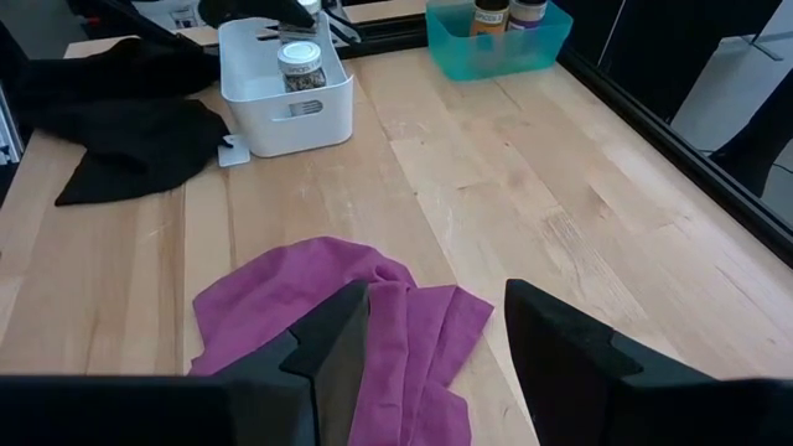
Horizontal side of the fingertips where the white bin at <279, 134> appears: left
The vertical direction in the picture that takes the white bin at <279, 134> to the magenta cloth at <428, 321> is down.
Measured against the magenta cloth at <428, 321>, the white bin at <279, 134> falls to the left in the image.
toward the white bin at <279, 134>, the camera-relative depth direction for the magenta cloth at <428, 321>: farther
